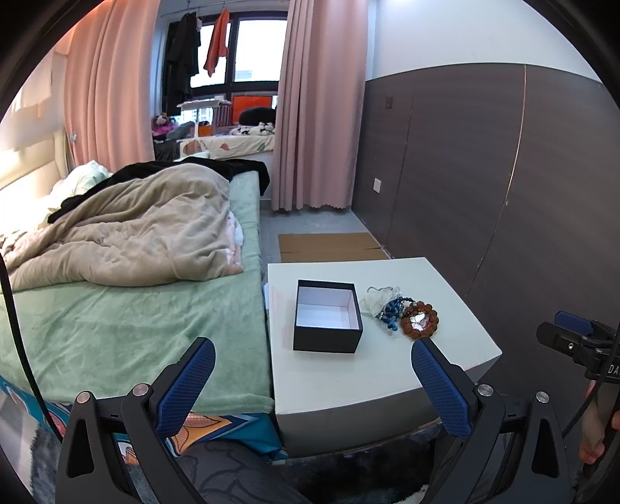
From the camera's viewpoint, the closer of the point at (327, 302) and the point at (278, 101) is the point at (327, 302).
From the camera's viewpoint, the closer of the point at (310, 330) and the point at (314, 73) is the point at (310, 330).
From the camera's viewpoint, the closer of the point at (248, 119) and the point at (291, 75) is the point at (291, 75).
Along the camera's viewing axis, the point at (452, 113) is 0.77 m out.
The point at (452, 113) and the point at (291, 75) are 1.15 m apart.
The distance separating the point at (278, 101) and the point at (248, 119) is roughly 0.47 m.
